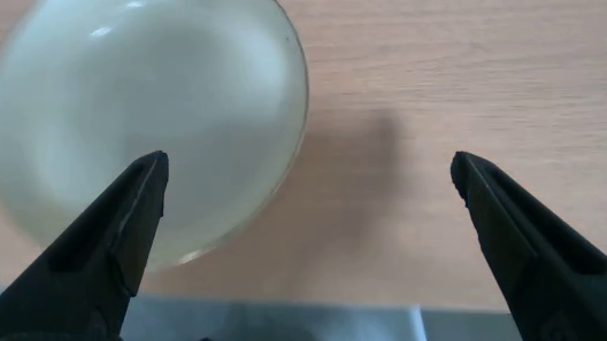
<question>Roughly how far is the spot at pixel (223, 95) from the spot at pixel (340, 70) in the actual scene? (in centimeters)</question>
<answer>Somewhere around 6.5 cm.</answer>
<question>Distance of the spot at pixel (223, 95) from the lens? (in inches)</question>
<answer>Its depth is about 8.0 in.</answer>
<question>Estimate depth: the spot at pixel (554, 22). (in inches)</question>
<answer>It's 8.2 in away.</answer>
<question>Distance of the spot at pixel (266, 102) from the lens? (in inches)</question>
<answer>Close to 7.8 in.</answer>
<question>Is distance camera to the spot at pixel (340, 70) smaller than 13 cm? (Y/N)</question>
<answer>N.</answer>
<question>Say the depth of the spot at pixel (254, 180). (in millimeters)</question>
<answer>Close to 189 mm.</answer>
